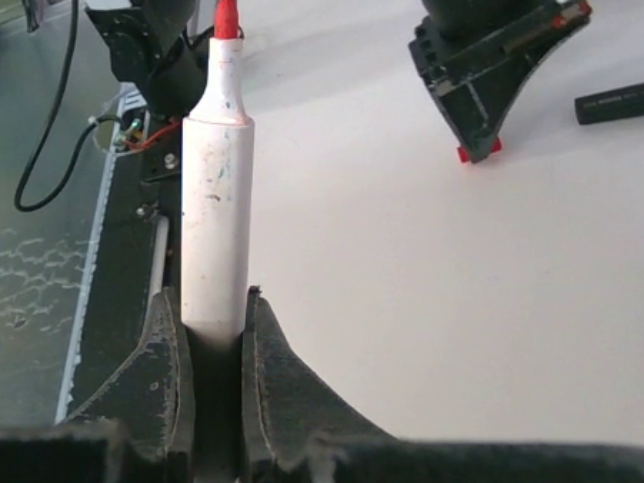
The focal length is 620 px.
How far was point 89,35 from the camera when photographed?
746 millimetres

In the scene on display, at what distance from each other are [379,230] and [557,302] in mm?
130

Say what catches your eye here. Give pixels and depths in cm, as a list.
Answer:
- white pen [214, 203]: 10.5 cm

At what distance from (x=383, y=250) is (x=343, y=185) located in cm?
7.4

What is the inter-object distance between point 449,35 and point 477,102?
5.5 centimetres

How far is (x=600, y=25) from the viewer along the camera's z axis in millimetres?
529

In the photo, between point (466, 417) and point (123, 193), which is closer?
point (466, 417)

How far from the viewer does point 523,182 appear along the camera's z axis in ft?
1.53

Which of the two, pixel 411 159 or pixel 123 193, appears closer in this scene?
pixel 411 159

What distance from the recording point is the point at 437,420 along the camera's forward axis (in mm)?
387

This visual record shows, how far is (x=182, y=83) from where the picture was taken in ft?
1.85

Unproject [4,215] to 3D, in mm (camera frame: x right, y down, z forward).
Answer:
(-329, -28, 599)

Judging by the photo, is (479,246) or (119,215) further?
(119,215)

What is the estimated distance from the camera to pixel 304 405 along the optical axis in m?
0.08

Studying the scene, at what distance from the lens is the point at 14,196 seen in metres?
0.61

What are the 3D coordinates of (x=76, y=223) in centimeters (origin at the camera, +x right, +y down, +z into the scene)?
(-23.5, -1.7, 56.1)

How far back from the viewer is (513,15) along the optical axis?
1.261ft

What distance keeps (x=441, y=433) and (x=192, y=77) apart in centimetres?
38.0
